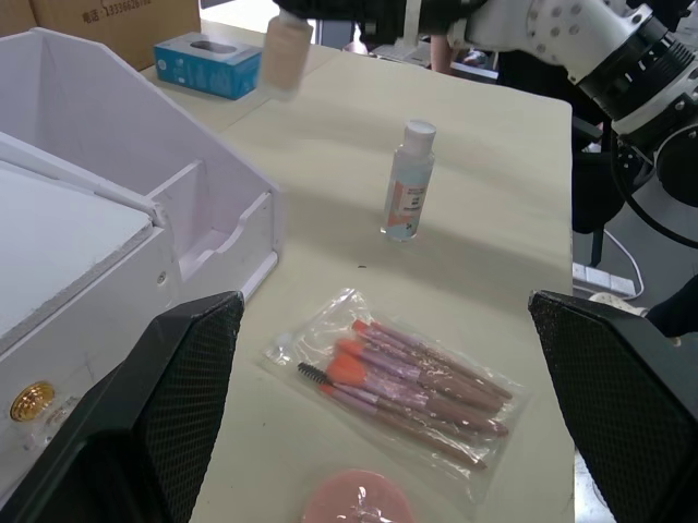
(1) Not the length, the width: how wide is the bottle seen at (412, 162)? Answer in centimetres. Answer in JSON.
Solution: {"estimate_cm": 3.1}
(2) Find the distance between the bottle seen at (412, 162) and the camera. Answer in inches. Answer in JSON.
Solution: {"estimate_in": 13.0}
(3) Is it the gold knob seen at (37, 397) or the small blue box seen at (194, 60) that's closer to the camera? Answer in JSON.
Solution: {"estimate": "gold knob"}
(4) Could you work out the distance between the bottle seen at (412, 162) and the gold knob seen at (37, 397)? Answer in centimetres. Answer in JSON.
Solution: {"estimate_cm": 27.0}
